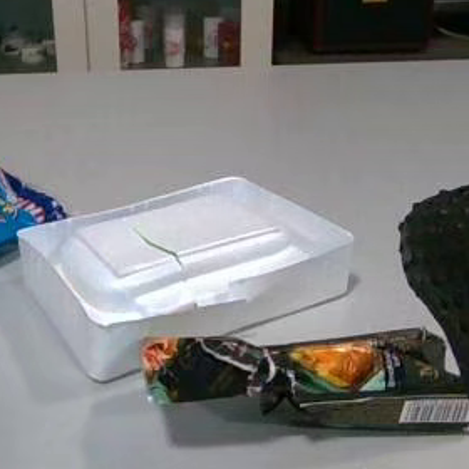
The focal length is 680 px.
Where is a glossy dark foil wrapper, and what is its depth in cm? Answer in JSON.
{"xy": [309, 371], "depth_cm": 24.2}
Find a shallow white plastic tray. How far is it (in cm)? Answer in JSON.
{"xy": [188, 257], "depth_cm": 32.5}
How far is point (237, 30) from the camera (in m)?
1.285
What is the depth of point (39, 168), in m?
0.516
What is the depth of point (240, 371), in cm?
23.8
